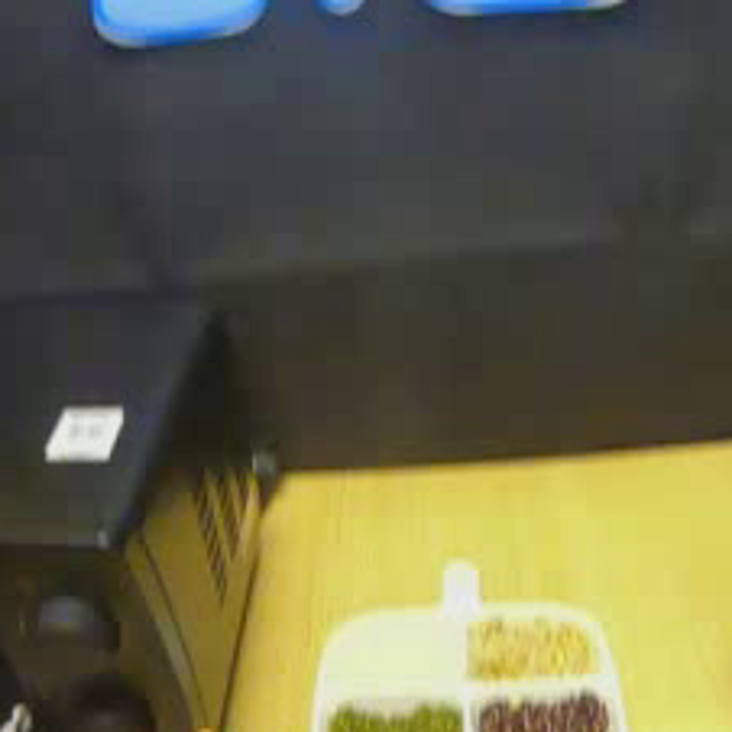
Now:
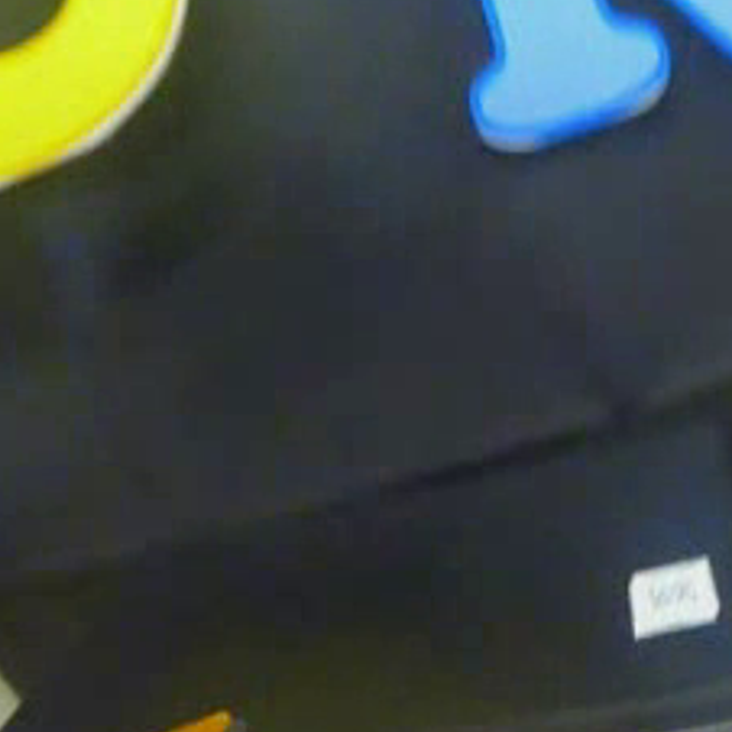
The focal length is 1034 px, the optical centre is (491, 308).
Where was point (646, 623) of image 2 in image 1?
[57, 449]
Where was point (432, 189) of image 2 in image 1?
[51, 65]
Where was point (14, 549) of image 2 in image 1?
out of view
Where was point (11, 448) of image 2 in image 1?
out of view
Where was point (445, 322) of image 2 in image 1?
[22, 185]
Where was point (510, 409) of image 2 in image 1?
[60, 271]
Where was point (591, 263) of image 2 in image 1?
[151, 159]
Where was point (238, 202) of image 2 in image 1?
out of view
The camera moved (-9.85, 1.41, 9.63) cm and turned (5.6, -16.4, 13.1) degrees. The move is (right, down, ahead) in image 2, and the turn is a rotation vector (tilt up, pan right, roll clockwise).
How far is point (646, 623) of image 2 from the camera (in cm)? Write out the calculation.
Same point in image 1: (57, 449)
Lens distortion: too large to triangulate
Depth ≈ 34.8 cm
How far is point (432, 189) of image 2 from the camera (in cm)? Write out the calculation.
Same point in image 1: (51, 65)
Lens distortion: too large to triangulate
Depth ≈ 57.2 cm
